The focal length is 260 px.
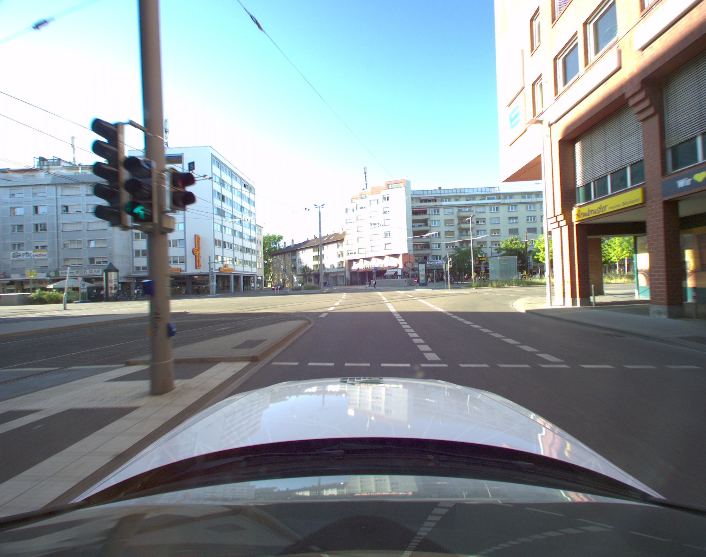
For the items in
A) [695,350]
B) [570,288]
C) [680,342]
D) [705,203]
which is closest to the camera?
[695,350]

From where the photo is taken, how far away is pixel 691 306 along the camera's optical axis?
965cm

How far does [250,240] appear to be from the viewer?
58769mm

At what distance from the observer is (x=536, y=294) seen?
19517mm

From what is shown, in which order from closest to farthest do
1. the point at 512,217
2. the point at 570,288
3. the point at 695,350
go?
the point at 695,350
the point at 570,288
the point at 512,217

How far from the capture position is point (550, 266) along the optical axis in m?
12.2

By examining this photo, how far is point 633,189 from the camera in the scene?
905 cm

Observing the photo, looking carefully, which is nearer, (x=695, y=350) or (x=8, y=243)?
(x=695, y=350)

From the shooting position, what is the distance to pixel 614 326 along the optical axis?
7.58m

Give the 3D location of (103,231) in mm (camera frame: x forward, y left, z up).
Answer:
(41841, 40300, 7200)

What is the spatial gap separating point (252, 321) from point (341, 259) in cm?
6290

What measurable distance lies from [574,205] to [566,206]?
1.14 feet

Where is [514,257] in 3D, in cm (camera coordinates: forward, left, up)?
(4085, -2415, 304)

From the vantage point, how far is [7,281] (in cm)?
4073

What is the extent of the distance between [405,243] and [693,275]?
4905 cm

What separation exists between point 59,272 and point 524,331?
6032 cm

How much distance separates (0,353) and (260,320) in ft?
21.1

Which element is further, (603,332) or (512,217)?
(512,217)

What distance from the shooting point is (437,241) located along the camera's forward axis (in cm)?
6277

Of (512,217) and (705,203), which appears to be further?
(512,217)

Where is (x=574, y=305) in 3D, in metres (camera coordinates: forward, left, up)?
(11.72, -9.59, -1.25)

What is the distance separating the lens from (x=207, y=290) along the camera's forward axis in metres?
49.2

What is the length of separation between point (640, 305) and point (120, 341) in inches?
727
